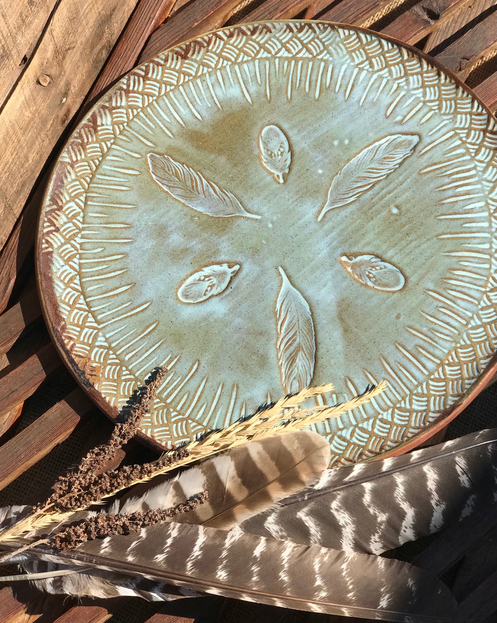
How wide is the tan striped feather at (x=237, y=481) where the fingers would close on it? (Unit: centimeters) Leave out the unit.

4.5

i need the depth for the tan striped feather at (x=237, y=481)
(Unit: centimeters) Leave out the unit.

46.8

